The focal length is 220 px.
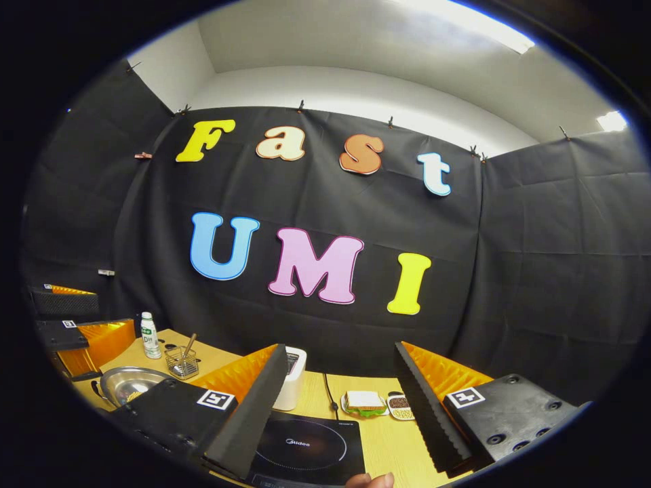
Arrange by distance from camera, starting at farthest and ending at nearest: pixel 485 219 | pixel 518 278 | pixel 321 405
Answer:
pixel 485 219 → pixel 518 278 → pixel 321 405

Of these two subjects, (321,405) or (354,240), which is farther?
(354,240)

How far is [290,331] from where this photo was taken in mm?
893

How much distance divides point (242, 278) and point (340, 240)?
48.9 cm

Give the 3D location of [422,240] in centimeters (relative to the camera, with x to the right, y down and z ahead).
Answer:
(47.6, -1.9, 99.7)

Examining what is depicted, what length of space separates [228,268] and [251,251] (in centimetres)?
14.3

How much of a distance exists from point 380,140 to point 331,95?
633mm

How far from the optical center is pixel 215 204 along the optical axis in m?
0.934

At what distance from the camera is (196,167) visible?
93.0 cm

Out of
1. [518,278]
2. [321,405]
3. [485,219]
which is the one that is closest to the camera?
[321,405]

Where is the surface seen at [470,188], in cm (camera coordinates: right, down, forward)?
(90.2, -40.8, 109.7)

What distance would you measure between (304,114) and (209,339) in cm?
151.6

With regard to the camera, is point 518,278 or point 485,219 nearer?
point 518,278

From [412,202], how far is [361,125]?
63.4cm

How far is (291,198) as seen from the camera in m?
1.011

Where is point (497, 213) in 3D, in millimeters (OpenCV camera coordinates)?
(997, -210, 966)

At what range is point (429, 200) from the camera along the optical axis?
1.051 meters

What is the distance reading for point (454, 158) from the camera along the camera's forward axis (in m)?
1.140

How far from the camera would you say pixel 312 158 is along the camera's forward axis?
104.2cm

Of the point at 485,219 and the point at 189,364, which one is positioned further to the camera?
the point at 485,219

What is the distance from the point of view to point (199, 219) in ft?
2.914

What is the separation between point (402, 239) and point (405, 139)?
73.5cm

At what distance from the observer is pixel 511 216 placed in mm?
869
